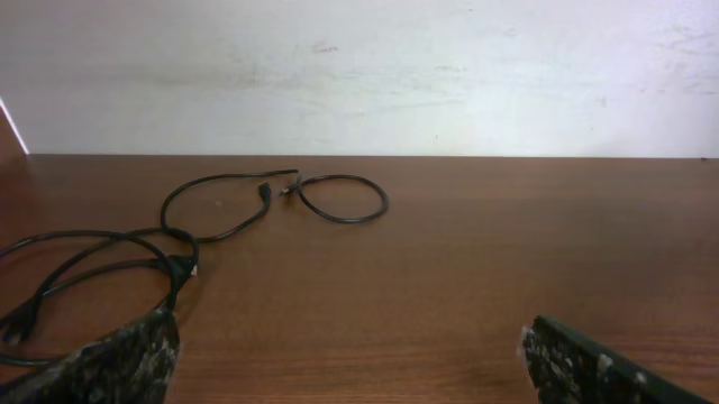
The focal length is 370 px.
Let me know whether the point at (331, 294) is farther from the camera than 0.2 m. Reply YES or NO. Answer: YES.
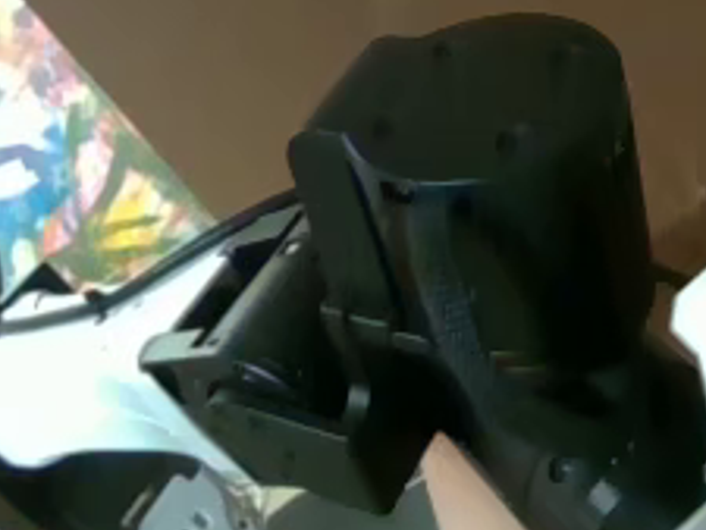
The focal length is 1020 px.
Let me know whether the point at (481, 368) is farther from the camera than 0.1 m. Reply YES or NO. Answer: YES.
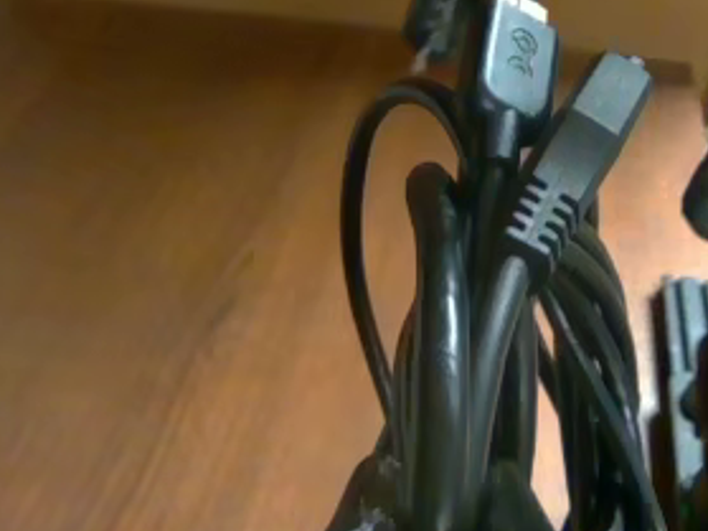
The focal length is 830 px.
Let me know whether the point at (437, 252) is farther from the camera than 0.05 m. Reply YES or NO. Answer: YES.
